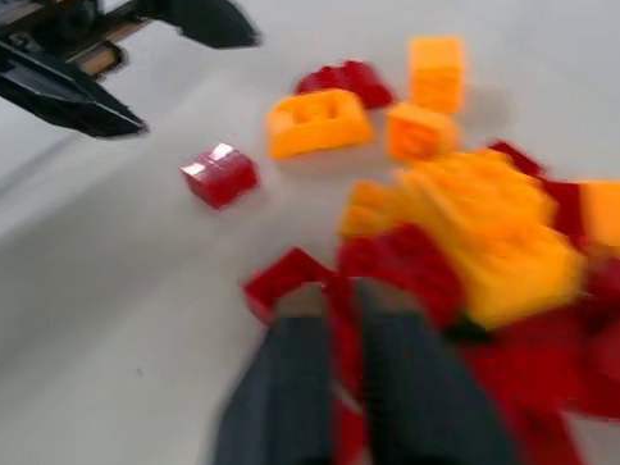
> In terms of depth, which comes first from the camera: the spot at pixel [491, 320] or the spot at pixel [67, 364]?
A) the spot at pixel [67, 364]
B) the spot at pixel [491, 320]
B)
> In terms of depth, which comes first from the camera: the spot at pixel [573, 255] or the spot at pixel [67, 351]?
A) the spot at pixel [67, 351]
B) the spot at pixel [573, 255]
B)
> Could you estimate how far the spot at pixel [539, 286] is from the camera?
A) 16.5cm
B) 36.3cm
A)
